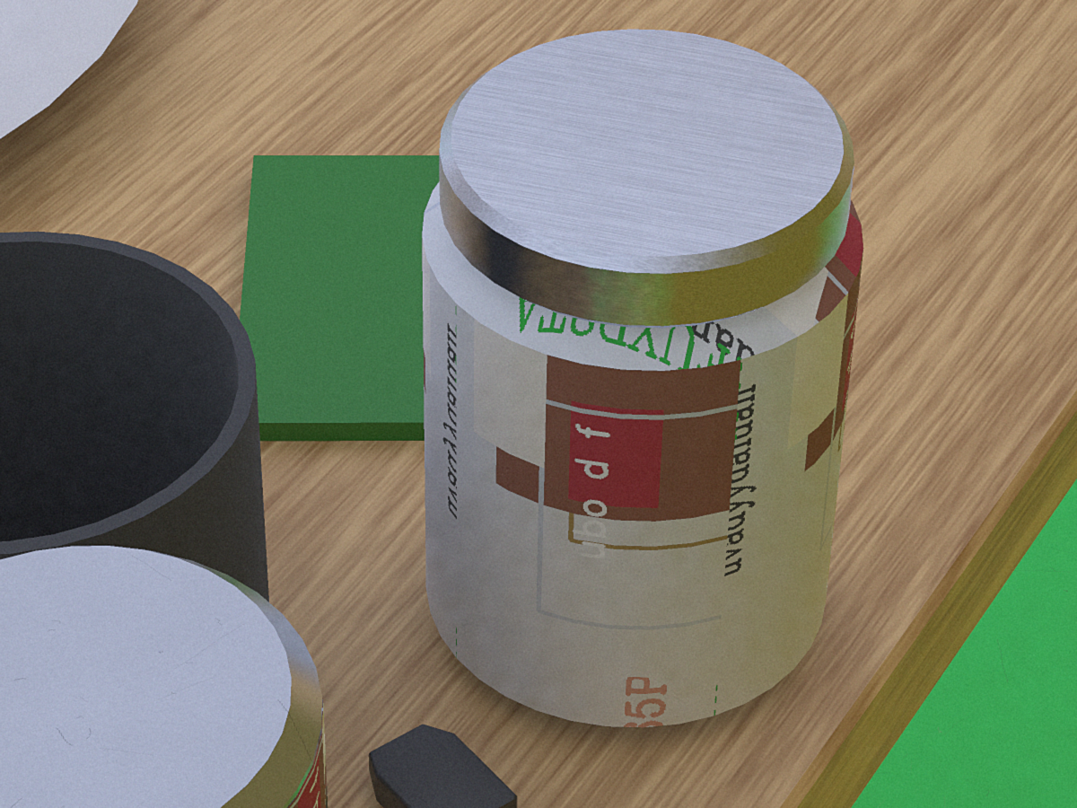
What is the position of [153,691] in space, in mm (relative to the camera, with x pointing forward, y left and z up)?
(400, 51, -38)

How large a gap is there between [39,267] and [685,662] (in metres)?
0.14

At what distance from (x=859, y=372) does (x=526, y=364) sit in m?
0.15

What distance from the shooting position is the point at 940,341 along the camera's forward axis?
654 millimetres

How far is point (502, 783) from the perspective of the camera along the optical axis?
54.3cm

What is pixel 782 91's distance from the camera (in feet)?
1.74

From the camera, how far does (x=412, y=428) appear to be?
624 mm

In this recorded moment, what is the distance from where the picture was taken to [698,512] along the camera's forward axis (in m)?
0.52

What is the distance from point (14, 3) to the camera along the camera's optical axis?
0.73m

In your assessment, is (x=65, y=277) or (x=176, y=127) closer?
(x=65, y=277)

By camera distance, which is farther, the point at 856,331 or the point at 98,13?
the point at 98,13

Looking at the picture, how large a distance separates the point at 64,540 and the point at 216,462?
0.03 meters

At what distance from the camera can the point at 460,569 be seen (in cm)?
55.3

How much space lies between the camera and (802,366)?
0.52 m

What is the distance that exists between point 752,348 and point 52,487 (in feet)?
0.52

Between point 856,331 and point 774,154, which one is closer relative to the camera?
point 774,154

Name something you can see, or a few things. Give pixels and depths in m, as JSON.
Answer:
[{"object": "jar", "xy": [636, 373], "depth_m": 0.502}]

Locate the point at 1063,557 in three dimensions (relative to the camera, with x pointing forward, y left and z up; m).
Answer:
(1.593, -0.278, -0.081)
